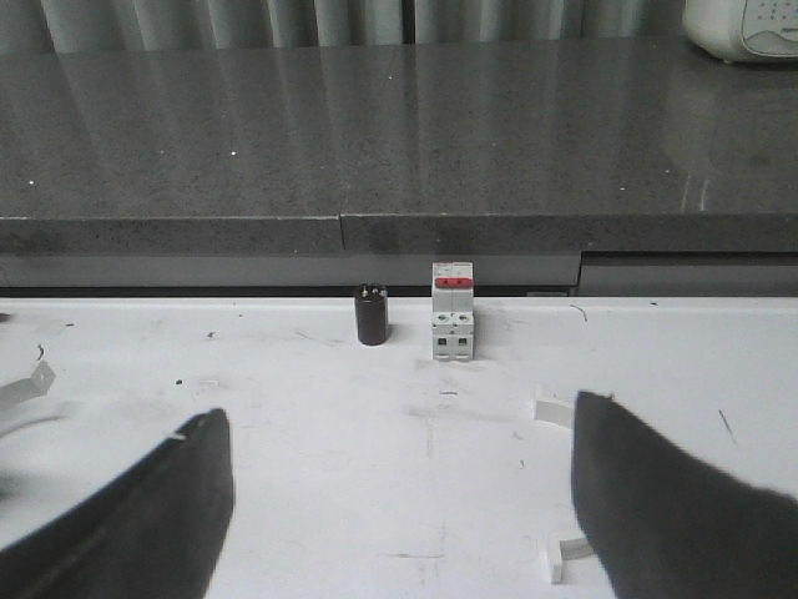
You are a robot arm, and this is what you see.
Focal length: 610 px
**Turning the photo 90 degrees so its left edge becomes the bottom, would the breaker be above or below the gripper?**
Above

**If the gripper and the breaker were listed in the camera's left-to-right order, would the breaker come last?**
Yes

